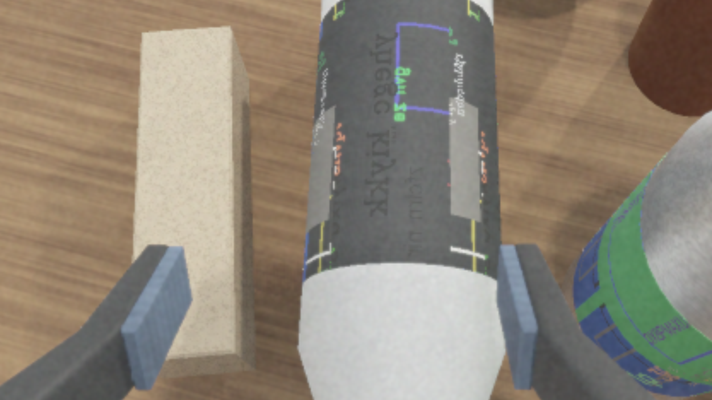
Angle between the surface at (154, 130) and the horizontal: 0 degrees
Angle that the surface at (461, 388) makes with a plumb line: 47 degrees
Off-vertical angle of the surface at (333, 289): 51 degrees
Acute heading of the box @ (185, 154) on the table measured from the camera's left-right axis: 86 degrees
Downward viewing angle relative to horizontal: 68 degrees
